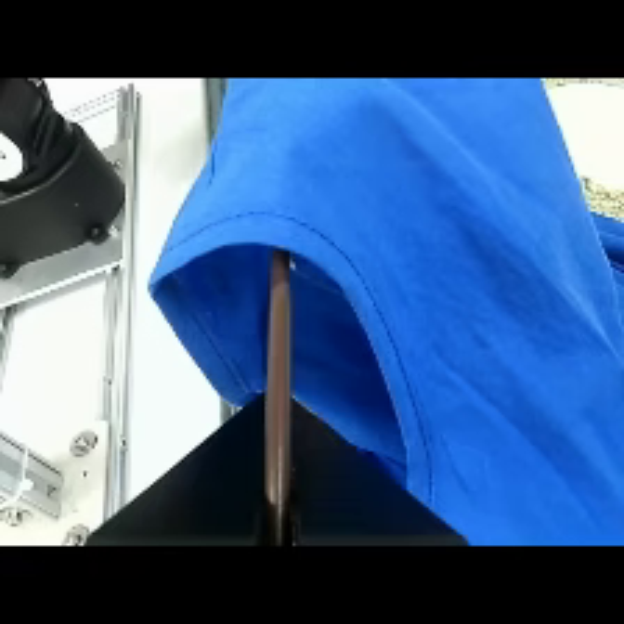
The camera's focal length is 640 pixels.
the depth at the spot at pixel (101,318)? (Unit: cm) Digits only. 55.9
Please compare the spot at pixel (107,293) and the spot at pixel (179,402) and say which is nearer to the camera. spot at pixel (179,402)
closest to cam between the spot at pixel (137,391) and the spot at pixel (40,341)? spot at pixel (137,391)
Find the depth of the spot at pixel (29,430). (Unit: cm) Digits only. 52.4
Please compute the straight-line distance between the spot at pixel (40,341) and the spot at pixel (65,458). (Unit: cm) Digits only. 13.6
Determine whether the spot at pixel (65,458) is positioned at a distance of less than 30 cm from the camera. no
